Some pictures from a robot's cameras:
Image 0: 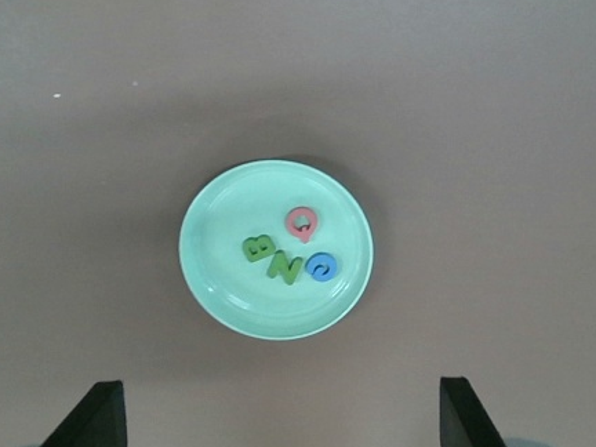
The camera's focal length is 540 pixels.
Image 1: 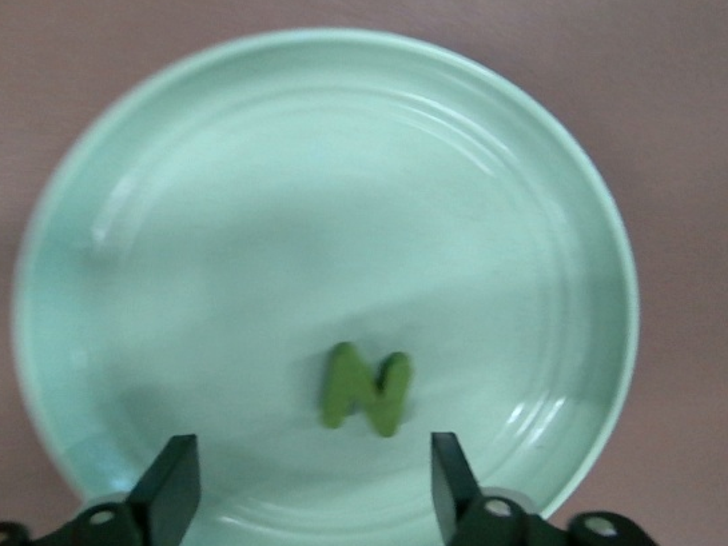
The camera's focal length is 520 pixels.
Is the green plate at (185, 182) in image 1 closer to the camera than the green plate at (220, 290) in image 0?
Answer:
Yes
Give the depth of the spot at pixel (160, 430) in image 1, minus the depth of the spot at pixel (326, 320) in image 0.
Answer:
-388 millimeters
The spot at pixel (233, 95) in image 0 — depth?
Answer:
About 526 millimeters
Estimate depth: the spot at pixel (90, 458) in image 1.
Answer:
About 174 millimeters
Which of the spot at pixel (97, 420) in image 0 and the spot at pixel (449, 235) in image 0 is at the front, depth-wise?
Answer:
The spot at pixel (97, 420) in image 0
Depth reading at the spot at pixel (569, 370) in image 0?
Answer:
About 604 millimeters
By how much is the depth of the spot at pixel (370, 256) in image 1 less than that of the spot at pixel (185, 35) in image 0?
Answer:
329 millimeters
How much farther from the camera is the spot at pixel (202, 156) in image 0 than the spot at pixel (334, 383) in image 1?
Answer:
361 millimeters
